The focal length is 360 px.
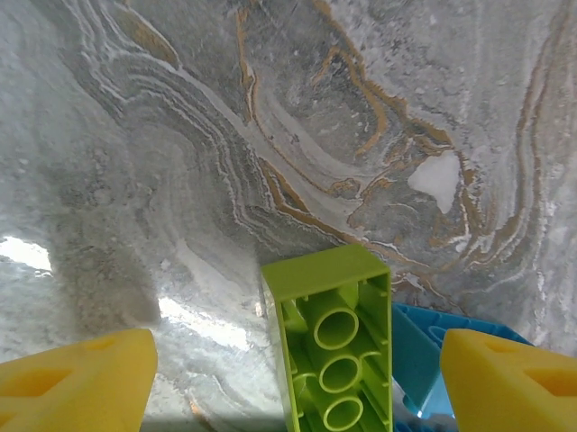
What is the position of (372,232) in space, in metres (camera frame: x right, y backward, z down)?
(0.026, -0.116, 0.005)

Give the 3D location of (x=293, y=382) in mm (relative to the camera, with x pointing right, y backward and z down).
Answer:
(0, -103, 49)

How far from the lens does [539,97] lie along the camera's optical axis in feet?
0.390

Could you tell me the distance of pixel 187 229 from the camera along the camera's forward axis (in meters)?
0.097

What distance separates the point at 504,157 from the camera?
0.401 ft

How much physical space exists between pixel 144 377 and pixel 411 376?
77 mm

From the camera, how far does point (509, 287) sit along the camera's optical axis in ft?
0.473

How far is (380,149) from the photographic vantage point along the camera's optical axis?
10.7 cm

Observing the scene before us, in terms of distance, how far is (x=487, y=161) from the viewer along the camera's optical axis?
0.121 meters

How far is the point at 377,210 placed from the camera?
0.372 ft

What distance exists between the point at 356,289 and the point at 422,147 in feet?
0.161

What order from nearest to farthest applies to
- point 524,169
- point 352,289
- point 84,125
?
point 84,125, point 352,289, point 524,169

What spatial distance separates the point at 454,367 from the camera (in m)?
0.086

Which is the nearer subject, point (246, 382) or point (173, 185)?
point (173, 185)

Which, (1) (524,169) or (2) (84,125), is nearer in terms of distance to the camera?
(2) (84,125)

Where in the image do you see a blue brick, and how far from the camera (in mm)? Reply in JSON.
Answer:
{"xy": [416, 354], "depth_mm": 108}

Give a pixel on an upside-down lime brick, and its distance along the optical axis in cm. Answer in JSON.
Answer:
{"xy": [334, 342], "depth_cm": 9.7}

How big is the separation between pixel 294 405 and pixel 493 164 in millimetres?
102
